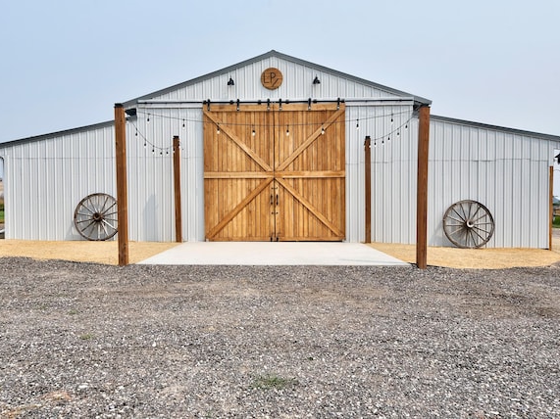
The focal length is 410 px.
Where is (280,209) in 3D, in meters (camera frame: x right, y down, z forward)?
(0.00, -0.02, 11.24)

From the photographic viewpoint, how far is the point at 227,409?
86.8 inches

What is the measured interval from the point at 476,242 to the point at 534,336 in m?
7.46

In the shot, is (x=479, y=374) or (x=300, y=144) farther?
(x=300, y=144)

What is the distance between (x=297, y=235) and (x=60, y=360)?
8.64 meters

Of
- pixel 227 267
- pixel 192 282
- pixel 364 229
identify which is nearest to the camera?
pixel 192 282

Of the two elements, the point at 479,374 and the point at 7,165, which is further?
the point at 7,165

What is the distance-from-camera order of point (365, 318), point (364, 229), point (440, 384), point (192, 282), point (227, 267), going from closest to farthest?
point (440, 384) → point (365, 318) → point (192, 282) → point (227, 267) → point (364, 229)

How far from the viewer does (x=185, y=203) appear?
11228mm

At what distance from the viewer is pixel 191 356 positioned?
296 centimetres

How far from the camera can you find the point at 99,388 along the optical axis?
7.97ft

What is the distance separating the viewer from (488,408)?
225 centimetres

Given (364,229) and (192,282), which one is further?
(364,229)

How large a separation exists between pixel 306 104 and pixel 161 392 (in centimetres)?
972

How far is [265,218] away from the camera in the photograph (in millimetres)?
11247

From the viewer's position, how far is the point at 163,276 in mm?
6235

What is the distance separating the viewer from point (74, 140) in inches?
441

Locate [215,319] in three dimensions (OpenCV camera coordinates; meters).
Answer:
(-0.63, 1.07, 3.93)

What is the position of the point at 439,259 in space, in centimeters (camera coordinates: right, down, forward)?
(314, 99, 798)

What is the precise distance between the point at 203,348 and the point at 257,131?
872cm

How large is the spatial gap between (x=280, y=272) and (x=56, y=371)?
4.10 metres

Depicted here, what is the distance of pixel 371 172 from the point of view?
11.0m

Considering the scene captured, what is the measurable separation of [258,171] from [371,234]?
11.6ft
